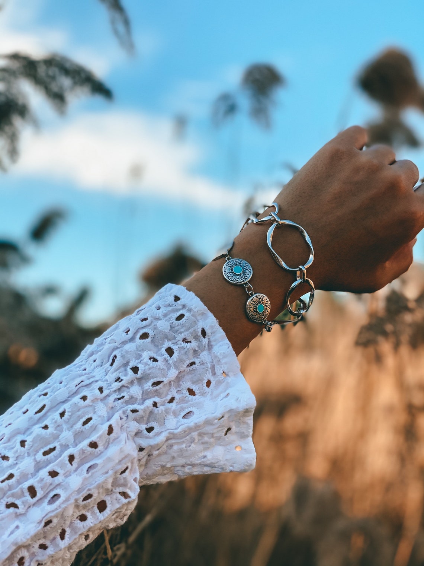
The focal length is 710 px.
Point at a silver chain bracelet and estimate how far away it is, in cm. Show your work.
Location: (246, 272)
Endpoints: (266, 207), (270, 329)
Size in the image = √((270 - 266)² + (329 - 207)²) = 122 px
True size ≈ 6.6 cm
Distance from the camera = focal length × true size / size in the image = 710 × 6.6 / 122 = 38.4 cm
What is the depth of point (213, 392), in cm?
37.7
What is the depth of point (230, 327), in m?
0.38
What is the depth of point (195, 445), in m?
0.37
